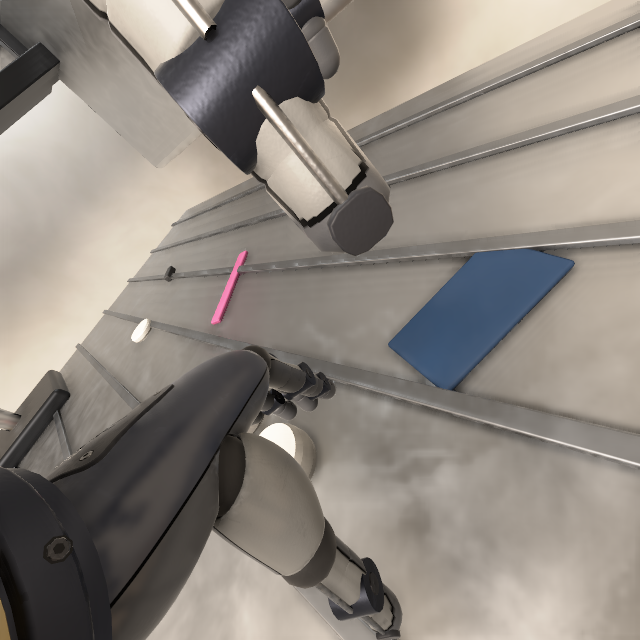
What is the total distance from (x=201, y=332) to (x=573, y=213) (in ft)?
1.609

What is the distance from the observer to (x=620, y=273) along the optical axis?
196mm

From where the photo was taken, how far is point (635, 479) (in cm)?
14.5

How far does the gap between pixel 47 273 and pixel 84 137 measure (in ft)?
2.334

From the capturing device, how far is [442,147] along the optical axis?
397 mm

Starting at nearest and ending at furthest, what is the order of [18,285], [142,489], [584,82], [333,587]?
[142,489]
[333,587]
[584,82]
[18,285]

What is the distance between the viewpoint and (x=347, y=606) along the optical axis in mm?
112

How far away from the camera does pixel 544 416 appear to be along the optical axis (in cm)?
17.3

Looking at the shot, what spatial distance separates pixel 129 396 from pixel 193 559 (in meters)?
0.569

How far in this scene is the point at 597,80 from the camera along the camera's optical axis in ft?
0.982

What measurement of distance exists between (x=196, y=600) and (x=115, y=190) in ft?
6.409

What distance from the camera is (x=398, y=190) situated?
1.323 ft

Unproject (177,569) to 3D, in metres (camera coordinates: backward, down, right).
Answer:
(-0.065, 0.053, -0.031)

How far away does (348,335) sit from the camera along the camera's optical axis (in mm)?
312

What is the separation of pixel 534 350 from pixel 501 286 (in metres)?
0.056

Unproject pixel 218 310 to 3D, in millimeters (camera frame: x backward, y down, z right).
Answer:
(-516, -16, -172)

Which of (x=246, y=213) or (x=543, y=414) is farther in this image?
(x=246, y=213)

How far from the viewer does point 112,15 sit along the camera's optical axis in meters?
0.040

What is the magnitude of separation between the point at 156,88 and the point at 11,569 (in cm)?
120.0

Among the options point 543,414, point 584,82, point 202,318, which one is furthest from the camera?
point 202,318

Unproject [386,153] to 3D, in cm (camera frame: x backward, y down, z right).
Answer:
(-48.1, -26.3, 10.5)

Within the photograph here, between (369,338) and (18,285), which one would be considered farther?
(18,285)

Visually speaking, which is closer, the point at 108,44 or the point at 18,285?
the point at 108,44
